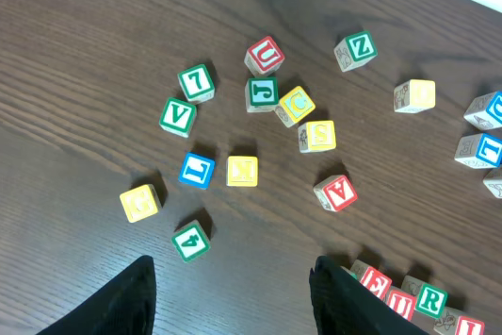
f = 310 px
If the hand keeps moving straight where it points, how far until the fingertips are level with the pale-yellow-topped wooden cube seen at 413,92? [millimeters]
263 millimeters

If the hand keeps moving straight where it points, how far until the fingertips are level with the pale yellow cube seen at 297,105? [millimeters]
245 millimeters

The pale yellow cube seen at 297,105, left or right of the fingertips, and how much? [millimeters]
69 millimeters to the right

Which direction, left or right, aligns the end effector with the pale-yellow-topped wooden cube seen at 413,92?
right

